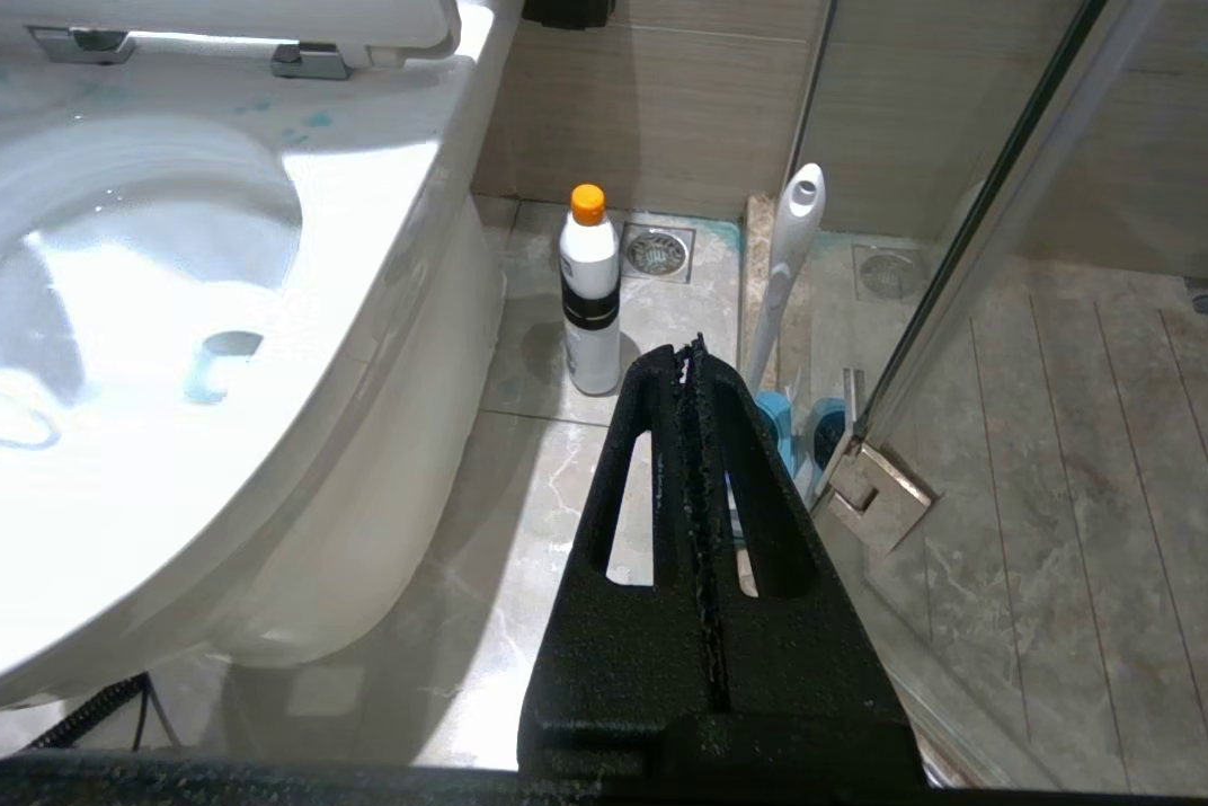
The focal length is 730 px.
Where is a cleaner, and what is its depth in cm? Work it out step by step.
Pixel: (592, 293)
Edge pixels: (562, 292), (620, 288)
Size in the image = sqrt((620 - 562)^2 + (292 - 288)^2) = 58 px
True size: about 6.1 cm
Distance from the camera = focal length * true size / size in the image = 730 * 6.1 / 58 = 76.8 cm
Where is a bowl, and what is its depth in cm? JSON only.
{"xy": [110, 373], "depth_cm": 60.4}
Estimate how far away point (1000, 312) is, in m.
0.343
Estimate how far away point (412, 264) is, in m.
0.504
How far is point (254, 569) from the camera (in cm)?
45.0
